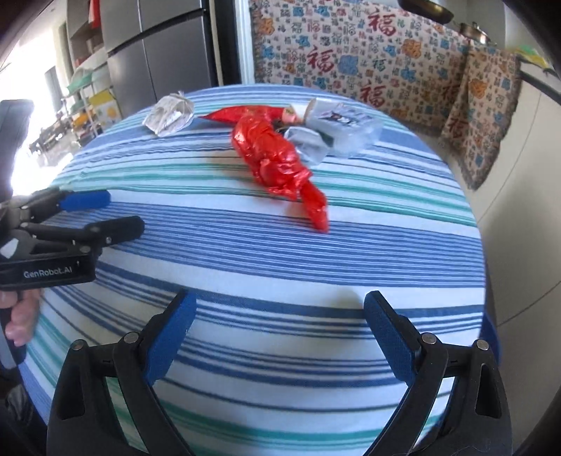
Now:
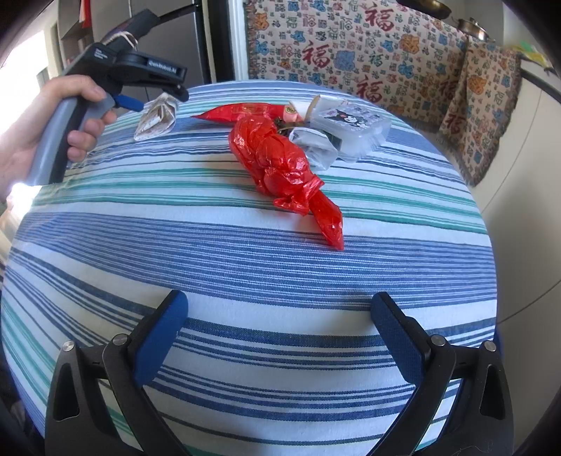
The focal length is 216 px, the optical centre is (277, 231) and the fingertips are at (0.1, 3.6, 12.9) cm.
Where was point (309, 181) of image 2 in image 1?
[299, 171]
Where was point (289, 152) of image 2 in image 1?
[281, 146]
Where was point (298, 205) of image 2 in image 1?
[288, 191]
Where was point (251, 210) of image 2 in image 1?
[249, 198]
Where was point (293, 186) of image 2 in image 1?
[285, 175]
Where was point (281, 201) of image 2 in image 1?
[274, 188]
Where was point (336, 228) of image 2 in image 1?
[320, 211]
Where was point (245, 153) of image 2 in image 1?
[244, 148]
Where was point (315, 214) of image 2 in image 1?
[303, 201]
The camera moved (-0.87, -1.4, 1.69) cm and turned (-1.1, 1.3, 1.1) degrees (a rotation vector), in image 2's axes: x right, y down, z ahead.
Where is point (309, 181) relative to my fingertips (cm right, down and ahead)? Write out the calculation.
Match in image 1: (299, 171)
Lens distortion: small
Corrected for the turn = (299, 171) rotated by (1.1, -1.3, -1.1) degrees = (293, 166)
Disparity in x = 293 - 309 = -16 px
Pixels from centre = 293 - 277 = 16 px
Depth = (focal length * move right - pixels from centre * move ahead) / disparity = (216 * (-0.87) - 16 * 1.69) / (-16) = (-187.92 - 27.04) / (-16) = -214.96 / (-16) = 13.4 cm
Right of the camera = (x - centre x) * depth / focal length = (309 - 277) * 13.4 / 216 = 2.0 cm
Down from the camera = (y - centre y) * depth / focal length = (181 - 231) * 13.4 / 216 = -3.1 cm
From the fingertips = (right, down, depth) - fingertips = (2.0, -3.1, 13.4) - (0.1, 3.6, 12.9) = (1.9, -6.7, 0.5) cm
Between the fingers? no
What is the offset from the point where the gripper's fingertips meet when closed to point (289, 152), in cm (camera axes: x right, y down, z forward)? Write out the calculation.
Match in image 1: (281, 146)
Lens distortion: small
Corrected for the turn = (281, 146) rotated by (1.1, -1.3, -1.1) degrees = (274, 141)
Disparity in x = 274 - 289 = -15 px
Pixels from centre = 274 - 277 = -3 px
Depth = (focal length * move right - pixels from centre * move ahead) / disparity = (216 * (-0.87) - (-3) * 1.69) / (-15) = (-187.92 - (-5.07)) / (-15) = -182.85 / (-15) = 12.2 cm
Right of the camera ~ 0.7 cm
Down from the camera ~ -4.7 cm
From the fingertips = (right, down, depth) - fingertips = (0.7, -4.7, 12.2) - (0.1, 3.6, 12.9) = (0.6, -8.3, -0.7) cm
Between the fingers? no
